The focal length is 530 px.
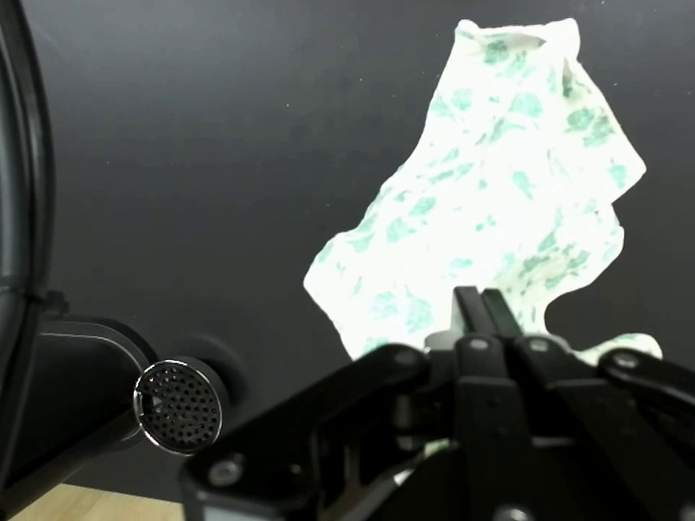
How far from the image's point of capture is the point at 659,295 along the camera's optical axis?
38.5cm

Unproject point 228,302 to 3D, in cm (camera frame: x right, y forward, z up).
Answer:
(-10.7, 49.0, -3.8)

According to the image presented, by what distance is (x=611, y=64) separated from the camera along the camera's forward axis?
0.368m

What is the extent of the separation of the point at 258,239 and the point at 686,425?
1.308 ft

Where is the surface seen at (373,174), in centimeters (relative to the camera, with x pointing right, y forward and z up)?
(2.1, 43.1, 7.0)

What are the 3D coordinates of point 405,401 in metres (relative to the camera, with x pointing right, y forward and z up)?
(0.013, 0.117, -0.031)

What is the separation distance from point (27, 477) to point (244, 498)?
39.4cm

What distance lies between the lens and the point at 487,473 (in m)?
0.076

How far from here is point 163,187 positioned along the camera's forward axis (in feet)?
1.598

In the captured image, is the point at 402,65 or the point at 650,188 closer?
the point at 650,188

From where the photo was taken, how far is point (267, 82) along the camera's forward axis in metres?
0.442

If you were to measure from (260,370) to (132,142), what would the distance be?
0.770 ft

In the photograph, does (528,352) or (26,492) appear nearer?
(528,352)

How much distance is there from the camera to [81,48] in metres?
0.484

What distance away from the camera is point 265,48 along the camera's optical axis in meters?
0.438

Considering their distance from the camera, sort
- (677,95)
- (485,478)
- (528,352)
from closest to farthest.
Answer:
(485,478), (528,352), (677,95)

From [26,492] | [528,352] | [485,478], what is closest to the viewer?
[485,478]

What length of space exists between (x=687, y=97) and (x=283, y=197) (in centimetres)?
31.4

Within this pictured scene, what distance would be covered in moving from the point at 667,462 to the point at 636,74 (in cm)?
36.5

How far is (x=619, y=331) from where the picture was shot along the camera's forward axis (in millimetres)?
397

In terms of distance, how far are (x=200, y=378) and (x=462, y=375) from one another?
400mm

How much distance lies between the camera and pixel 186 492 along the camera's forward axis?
8.3 centimetres

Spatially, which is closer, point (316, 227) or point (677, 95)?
point (677, 95)
